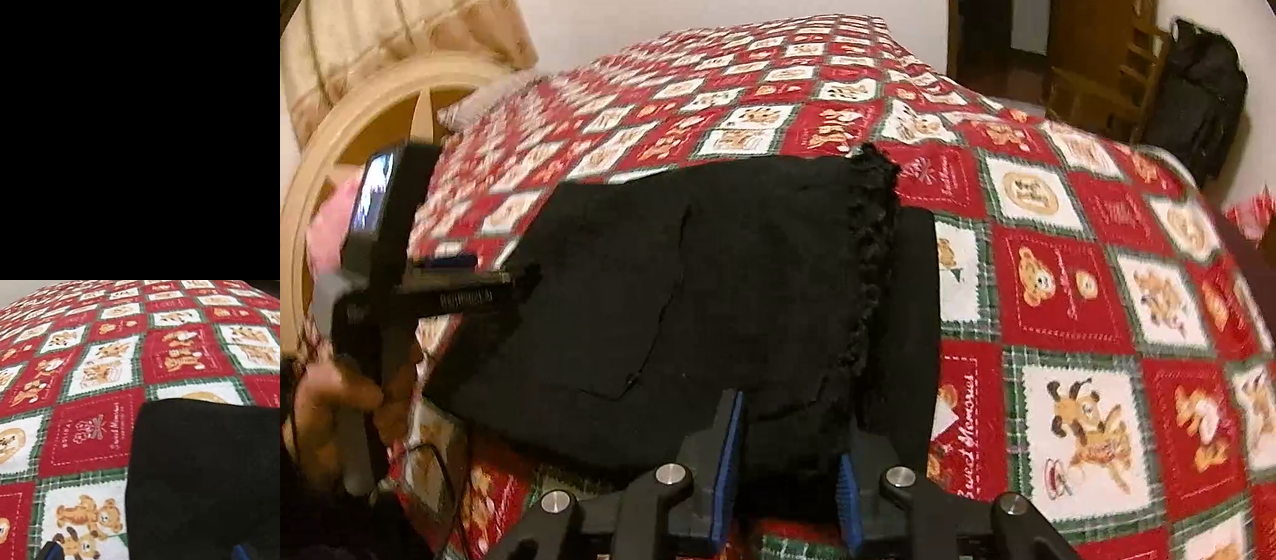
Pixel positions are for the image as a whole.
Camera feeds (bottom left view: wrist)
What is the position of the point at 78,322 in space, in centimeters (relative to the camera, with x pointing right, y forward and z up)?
(-12.1, 46.0, 20.1)

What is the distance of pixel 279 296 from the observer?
10.111 ft

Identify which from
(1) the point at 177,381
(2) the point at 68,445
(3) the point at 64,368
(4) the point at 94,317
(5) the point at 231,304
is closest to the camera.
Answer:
(2) the point at 68,445

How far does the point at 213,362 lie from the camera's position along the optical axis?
0.856ft

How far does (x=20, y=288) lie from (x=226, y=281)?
185.9 centimetres

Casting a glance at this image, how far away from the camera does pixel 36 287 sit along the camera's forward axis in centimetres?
178.1

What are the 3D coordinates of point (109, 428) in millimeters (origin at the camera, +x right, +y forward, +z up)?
(-27, 212, -7)

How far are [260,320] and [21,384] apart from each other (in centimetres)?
37.4

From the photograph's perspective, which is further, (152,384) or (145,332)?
(145,332)

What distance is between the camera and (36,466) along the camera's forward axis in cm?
19.4

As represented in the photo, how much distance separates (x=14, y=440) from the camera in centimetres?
22.7

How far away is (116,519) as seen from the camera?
145 millimetres

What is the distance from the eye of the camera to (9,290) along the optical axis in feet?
5.655

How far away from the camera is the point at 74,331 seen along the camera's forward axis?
42.4cm

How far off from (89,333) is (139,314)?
99 mm

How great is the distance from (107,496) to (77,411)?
10.8 centimetres

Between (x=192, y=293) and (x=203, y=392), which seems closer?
(x=203, y=392)
